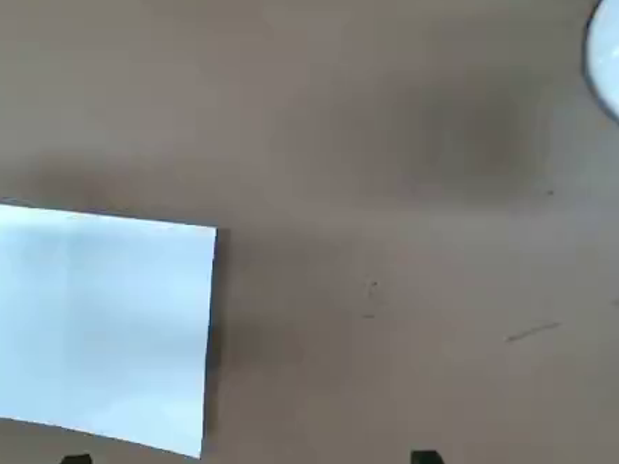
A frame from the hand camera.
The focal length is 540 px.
**Question:** Find out if the spot at (510,379) is farther than 30 centimetres from the camera
Reply YES or NO.
**Answer:** YES

**Question:** what's the real distance the spot at (186,280) to the spot at (533,222)
Reply in plain English.
**Answer:** Measured in 3D, the distance from the spot at (186,280) to the spot at (533,222) is 29 centimetres.

**Question:** Are the camera and the spot at (295,91) separated by more than 80 centimetres? Reply YES or NO.
**Answer:** NO

